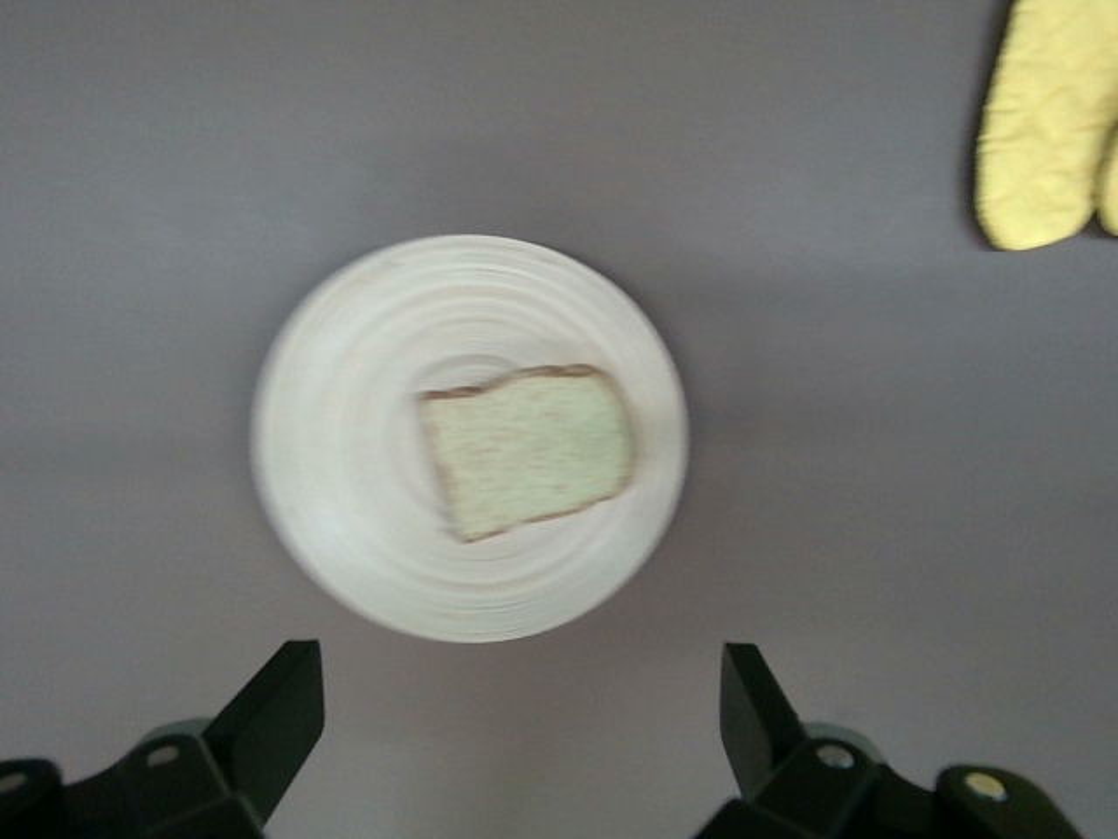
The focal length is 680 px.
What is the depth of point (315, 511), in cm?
51.2
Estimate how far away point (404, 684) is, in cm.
57.1
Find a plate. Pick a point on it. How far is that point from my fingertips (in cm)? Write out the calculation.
Where the fingertips would meet: pixel (522, 683), depth: about 16.4 cm
Plate: pixel (441, 313), depth: about 49.2 cm
Ahead = object depth - fingertip depth = 49.2 - 16.4 = 32.8 cm
Right of the fingertips: about -7.9 cm
Down from the fingertips: about -14.5 cm
Straight-line distance = sqrt(ahead^2 + right^2 + down^2) = sqrt(32.8^2 + (-7.9)^2 + (-14.5)^2) = 36.7 cm
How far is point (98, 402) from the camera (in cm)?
49.1
